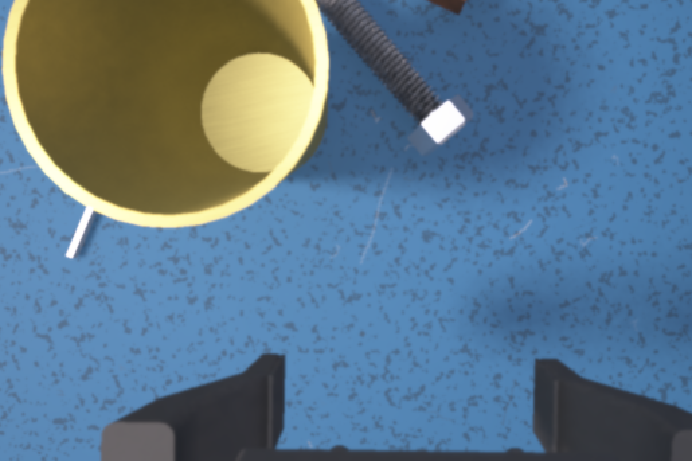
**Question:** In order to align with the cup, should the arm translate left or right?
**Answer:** Easy: left.

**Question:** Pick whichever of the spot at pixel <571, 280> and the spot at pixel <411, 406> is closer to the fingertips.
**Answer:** Closest is the spot at pixel <411, 406>.

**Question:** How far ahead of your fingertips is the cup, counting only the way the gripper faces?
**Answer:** 41mm along the approach axis.

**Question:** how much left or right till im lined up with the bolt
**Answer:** Roughly 6mm to the left.

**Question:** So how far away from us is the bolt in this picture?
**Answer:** Close to 210mm.

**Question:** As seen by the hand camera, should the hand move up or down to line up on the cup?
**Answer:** That's a move up.

